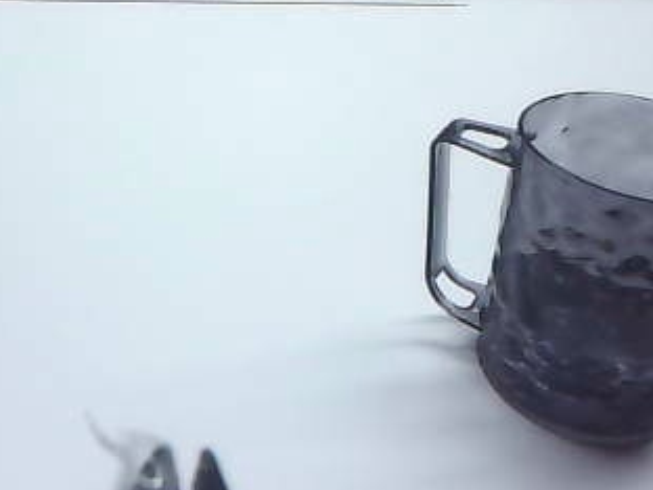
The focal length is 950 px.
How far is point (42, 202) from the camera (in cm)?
42.9
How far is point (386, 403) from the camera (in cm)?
33.3
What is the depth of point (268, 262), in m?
0.40
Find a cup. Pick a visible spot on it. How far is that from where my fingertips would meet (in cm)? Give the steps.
Where the fingertips would meet: at (178, 488), depth: about 9.5 cm
Cup: at (622, 344), depth: about 30.4 cm
Forward = object depth - fingertip depth = 30.4 - 9.5 = 20.9 cm
Right of the fingertips: about 12.1 cm
Down from the fingertips: about 3.8 cm
Distance = sqrt(forward^2 + right^2 + down^2) = sqrt(20.9^2 + 12.1^2 + 3.8^2) = 24.4 cm
